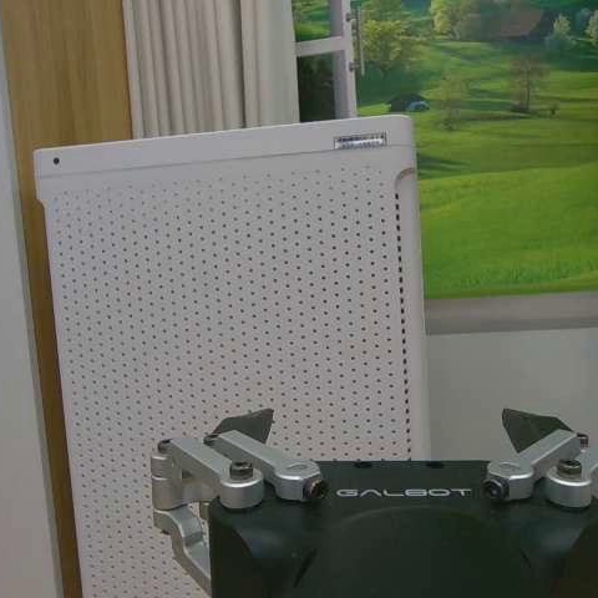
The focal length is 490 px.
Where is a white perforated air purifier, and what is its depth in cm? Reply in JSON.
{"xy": [238, 270], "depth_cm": 68.5}
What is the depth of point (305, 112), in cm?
117.6
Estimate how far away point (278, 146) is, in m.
0.66
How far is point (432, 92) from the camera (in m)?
1.14
